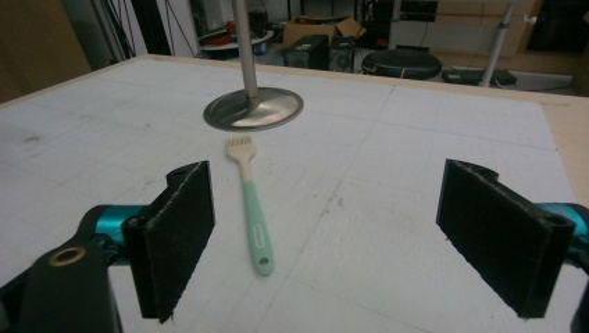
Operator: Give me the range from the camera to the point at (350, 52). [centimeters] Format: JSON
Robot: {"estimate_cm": 182.6}
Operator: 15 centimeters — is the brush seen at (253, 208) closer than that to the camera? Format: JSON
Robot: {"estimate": false}
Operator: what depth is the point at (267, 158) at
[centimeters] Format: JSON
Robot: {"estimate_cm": 34.0}
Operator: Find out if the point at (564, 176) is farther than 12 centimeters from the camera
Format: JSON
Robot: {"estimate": true}
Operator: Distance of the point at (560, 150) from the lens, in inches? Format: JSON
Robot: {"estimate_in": 12.6}
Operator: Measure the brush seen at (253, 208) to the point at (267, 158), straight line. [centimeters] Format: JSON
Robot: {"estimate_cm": 8.3}
